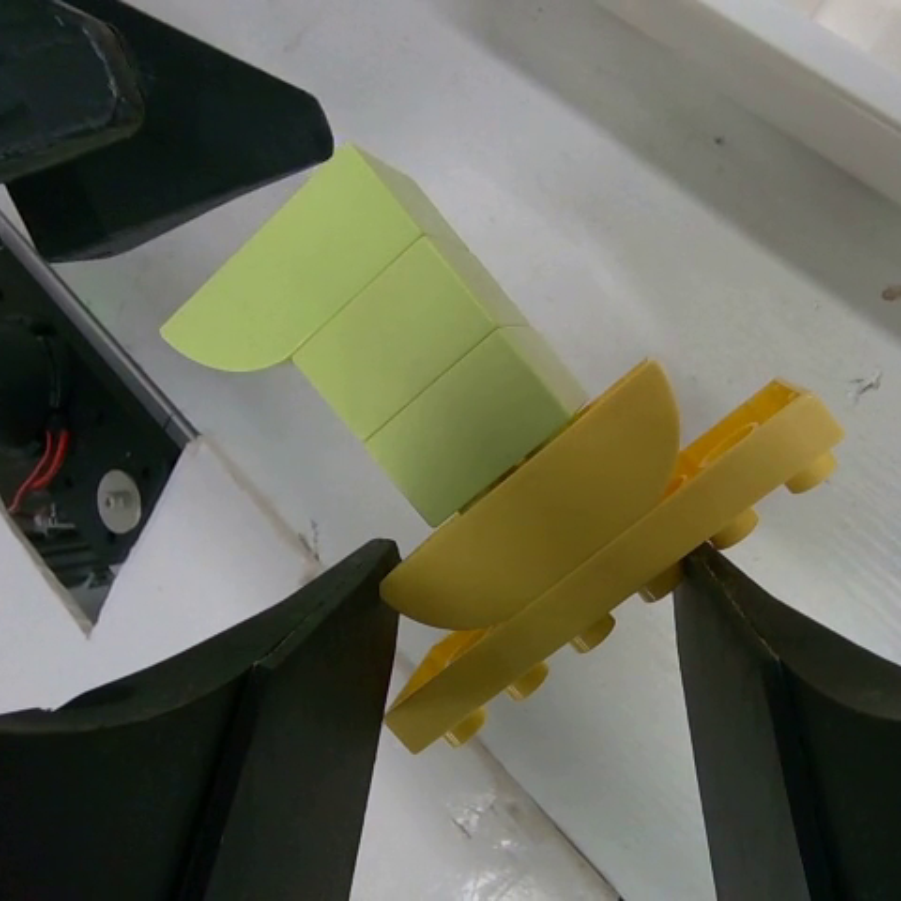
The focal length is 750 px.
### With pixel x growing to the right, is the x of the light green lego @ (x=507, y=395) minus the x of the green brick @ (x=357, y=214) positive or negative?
positive

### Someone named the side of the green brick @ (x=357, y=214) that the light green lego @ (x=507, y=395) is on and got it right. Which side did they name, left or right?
right

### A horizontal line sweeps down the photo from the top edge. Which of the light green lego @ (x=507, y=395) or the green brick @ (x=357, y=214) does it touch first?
the green brick

